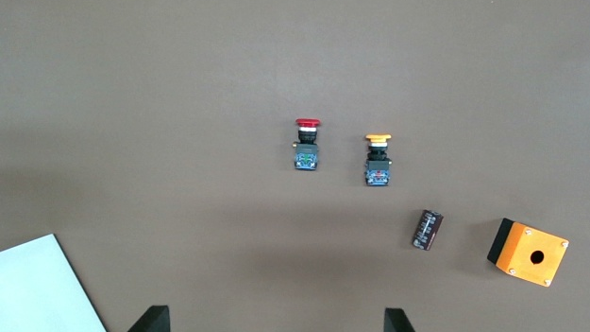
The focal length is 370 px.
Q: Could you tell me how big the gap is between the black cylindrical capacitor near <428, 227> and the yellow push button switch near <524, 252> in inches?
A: 4.0
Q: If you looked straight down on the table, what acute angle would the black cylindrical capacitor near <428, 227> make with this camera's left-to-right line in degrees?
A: 69
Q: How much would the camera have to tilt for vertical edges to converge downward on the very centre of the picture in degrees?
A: 7
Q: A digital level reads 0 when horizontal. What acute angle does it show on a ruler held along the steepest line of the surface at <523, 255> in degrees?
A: 2
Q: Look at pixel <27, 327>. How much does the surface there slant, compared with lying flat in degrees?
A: 89
